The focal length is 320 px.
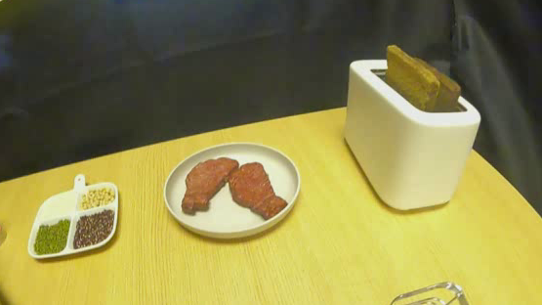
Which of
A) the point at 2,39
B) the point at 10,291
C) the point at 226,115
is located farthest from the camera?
the point at 226,115

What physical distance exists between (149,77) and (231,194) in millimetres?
341

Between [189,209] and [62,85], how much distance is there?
40.9 cm

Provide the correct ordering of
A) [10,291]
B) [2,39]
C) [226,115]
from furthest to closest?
[226,115] → [2,39] → [10,291]

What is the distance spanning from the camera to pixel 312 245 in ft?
1.22

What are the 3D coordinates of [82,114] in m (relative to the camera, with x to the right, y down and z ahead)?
(-0.388, -0.102, 0.572)

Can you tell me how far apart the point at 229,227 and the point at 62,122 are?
1.507ft

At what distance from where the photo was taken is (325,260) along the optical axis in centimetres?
35.2

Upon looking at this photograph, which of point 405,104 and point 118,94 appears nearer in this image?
point 405,104

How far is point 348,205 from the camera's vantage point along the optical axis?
0.43m

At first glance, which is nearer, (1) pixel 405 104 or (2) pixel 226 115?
(1) pixel 405 104

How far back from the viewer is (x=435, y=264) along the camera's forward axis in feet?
1.08

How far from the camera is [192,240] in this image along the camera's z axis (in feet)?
1.27

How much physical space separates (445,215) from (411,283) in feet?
0.46

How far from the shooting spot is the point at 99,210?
1.399ft

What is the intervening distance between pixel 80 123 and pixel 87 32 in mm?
226

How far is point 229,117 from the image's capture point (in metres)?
0.70

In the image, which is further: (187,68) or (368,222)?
(187,68)

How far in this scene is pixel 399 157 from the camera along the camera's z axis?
1.213 ft

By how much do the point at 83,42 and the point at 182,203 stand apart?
0.41m

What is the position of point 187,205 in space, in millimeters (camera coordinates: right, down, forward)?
(-116, 84, 419)

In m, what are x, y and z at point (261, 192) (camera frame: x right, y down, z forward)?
(-0.013, 0.062, 0.437)

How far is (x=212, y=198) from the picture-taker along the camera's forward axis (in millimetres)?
446
